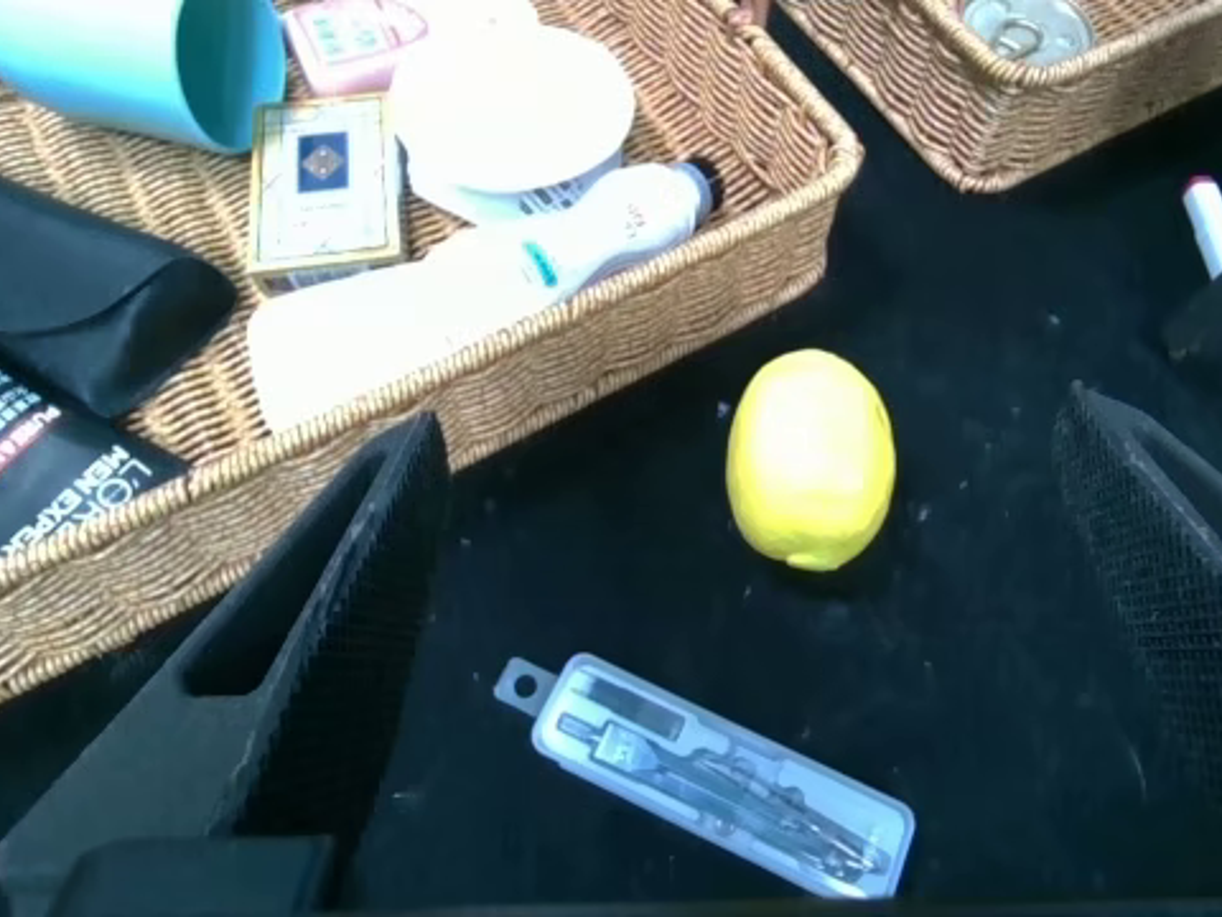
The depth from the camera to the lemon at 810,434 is 27.8 cm.
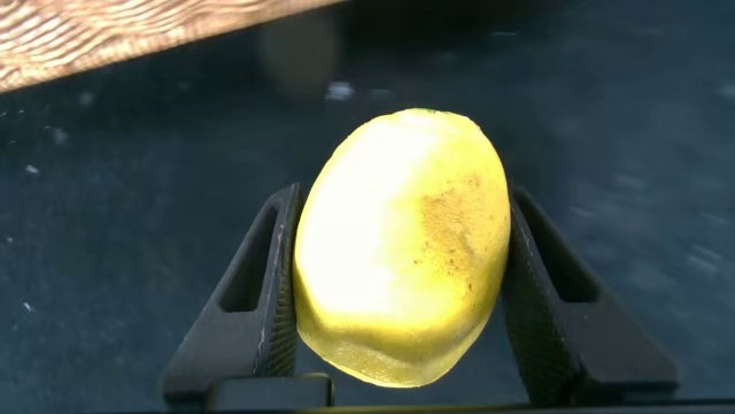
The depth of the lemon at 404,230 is 7.8 cm.
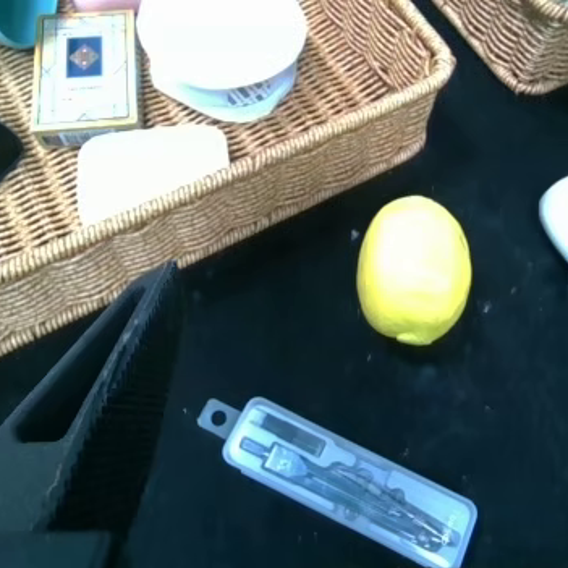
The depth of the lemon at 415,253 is 26.1 cm.
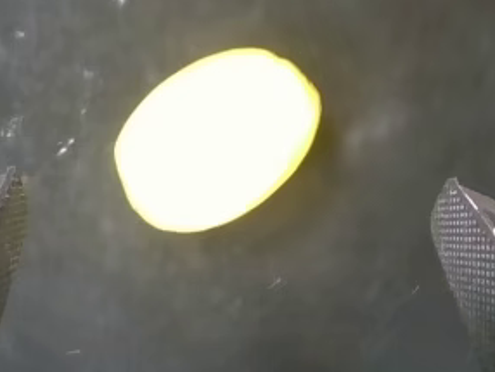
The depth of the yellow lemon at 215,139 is 20.6 cm.
